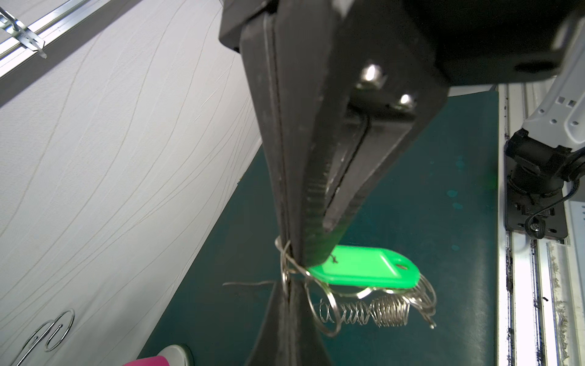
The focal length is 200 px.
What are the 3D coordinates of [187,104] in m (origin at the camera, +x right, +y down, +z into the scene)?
(-0.314, -0.208, 0.635)

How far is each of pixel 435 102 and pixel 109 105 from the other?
650mm

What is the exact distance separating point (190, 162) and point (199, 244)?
0.269 m

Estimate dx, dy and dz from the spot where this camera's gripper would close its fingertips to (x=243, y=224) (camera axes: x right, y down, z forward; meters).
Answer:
(-0.150, 0.093, 0.572)

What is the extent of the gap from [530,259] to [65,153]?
90.2 centimetres

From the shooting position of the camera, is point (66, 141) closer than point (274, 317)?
No

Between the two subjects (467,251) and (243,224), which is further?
(243,224)

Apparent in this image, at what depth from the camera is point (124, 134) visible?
51.7cm

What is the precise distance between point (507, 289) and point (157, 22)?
36.61 inches

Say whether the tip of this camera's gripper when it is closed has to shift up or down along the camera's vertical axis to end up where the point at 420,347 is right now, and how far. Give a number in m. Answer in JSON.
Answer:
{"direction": "down", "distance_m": 0.216}

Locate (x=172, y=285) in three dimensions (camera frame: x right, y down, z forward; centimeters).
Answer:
(-36.9, 32.1, 64.7)

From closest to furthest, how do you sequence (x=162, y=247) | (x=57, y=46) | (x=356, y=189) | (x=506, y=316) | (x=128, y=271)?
(x=356, y=189), (x=506, y=316), (x=57, y=46), (x=128, y=271), (x=162, y=247)

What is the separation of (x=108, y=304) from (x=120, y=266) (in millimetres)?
89

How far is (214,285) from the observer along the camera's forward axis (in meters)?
0.588

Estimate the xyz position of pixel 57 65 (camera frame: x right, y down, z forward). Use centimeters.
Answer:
(-47.1, -21.1, 41.5)

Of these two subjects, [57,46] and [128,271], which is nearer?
[57,46]

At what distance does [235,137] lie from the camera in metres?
0.793

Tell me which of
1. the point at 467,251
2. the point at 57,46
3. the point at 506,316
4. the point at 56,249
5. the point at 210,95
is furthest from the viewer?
the point at 210,95

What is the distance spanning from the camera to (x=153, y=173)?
578 millimetres

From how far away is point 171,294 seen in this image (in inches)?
25.50

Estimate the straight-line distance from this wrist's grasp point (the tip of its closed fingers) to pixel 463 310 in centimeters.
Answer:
41.4

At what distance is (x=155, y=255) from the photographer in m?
0.603

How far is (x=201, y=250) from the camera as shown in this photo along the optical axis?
68.5 cm

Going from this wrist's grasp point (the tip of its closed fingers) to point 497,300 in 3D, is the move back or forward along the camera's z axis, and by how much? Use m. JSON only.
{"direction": "forward", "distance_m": 0.237}

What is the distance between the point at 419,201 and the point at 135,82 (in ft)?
2.442

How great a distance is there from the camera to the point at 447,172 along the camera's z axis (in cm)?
47.1

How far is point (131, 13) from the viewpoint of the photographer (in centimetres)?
50.2
